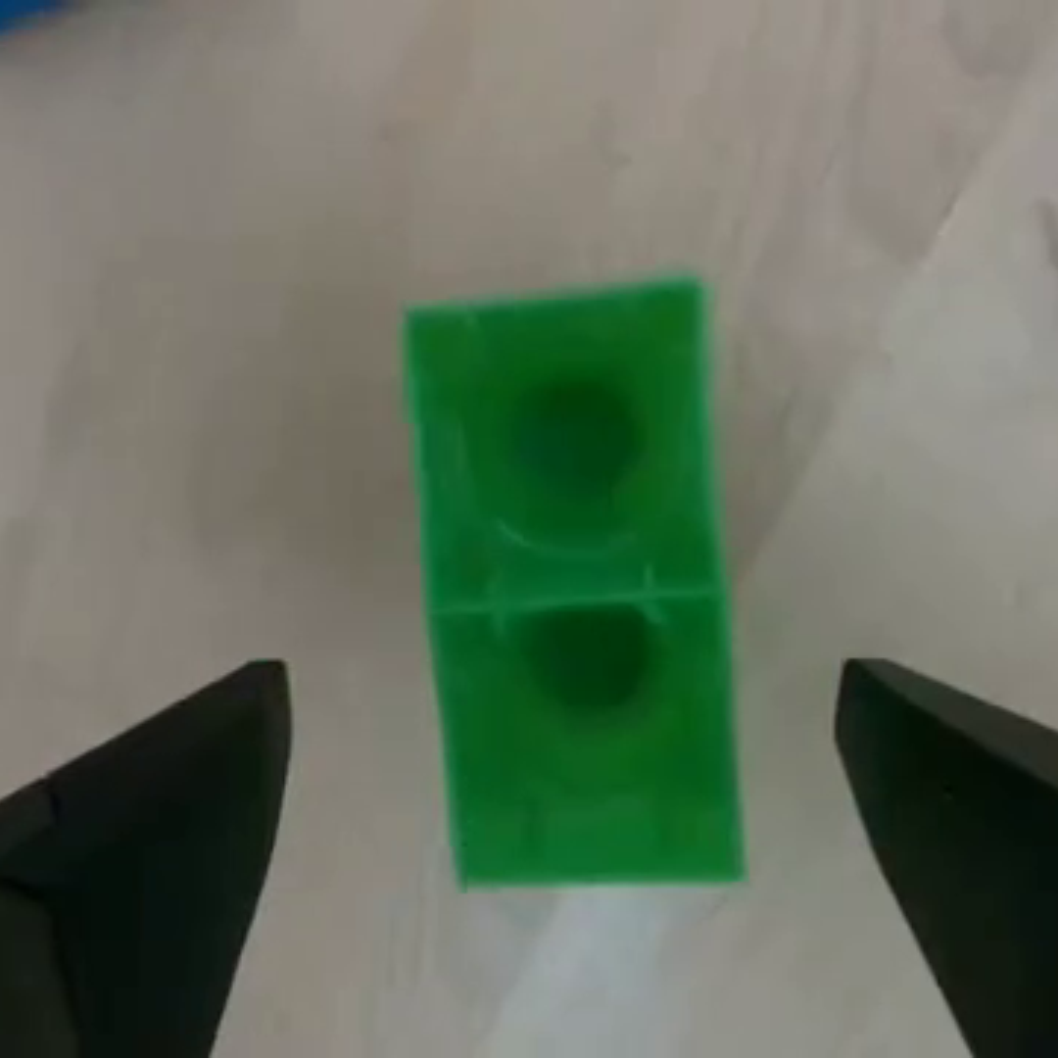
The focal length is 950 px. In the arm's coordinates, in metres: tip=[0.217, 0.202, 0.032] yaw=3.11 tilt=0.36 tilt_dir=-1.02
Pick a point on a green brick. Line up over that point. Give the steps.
Green brick: pixel (577, 577)
Where the gripper would land: (563, 696)
Offset right in the picture ≈ 0.002 m
Offset up in the picture ≈ 0.014 m
Picture right, in the arm's axes = (cos(yaw), sin(yaw)) = (cos(3.11), sin(3.11)) = (-1.000, 0.032)
Picture up, in the arm's axes = (-sin(yaw), cos(yaw)) = (-0.032, -1.000)
Move = offset right · picture right + offset up · picture up = 0.002 · (-1.000, 0.032) + 0.014 · (-0.032, -1.000) = (-0.002, -0.014) m
Target = tip + move = (0.217, 0.202) + (-0.002, -0.014) = (0.215, 0.188) m
Distance to move = √((-0.002)² + (-0.014)²) = 0.014 m
Already lined up (within 0.02 m)? 0.014 < 0.02, so yes
